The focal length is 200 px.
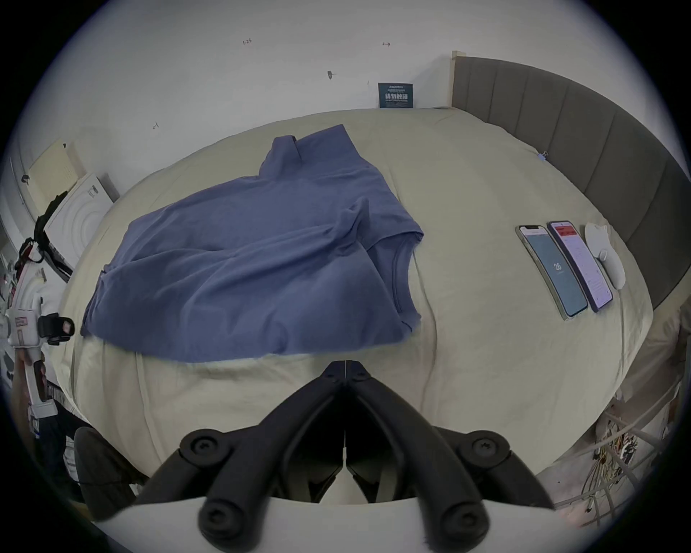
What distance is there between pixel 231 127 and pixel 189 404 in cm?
114.1

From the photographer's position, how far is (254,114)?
719 mm

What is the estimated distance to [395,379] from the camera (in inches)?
5.61

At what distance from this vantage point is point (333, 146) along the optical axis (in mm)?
326

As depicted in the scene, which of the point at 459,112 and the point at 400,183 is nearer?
the point at 400,183

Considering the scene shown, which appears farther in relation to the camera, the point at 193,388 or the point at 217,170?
the point at 217,170

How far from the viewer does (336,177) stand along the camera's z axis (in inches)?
11.69

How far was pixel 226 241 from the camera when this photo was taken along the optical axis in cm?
24.3

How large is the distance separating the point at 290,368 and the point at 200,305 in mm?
120

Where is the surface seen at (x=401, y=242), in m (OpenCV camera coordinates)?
(0.060, -0.037, 0.213)

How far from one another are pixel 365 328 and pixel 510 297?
157 millimetres

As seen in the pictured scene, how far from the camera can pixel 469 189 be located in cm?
26.3

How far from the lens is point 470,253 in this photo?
0.658 feet

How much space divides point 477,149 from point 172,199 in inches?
29.47

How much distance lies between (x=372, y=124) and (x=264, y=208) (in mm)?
433

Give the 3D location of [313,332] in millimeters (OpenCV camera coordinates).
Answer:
(-25, 43, 152)

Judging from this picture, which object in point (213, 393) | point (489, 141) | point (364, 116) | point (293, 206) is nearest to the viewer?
point (213, 393)

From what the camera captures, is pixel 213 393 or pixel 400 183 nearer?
pixel 213 393

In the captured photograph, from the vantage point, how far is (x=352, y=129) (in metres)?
0.45

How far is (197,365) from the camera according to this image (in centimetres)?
15.7

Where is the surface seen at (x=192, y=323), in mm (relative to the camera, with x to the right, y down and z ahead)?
(-161, 49, 172)

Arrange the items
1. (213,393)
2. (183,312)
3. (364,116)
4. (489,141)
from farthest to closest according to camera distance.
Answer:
(364,116), (489,141), (183,312), (213,393)
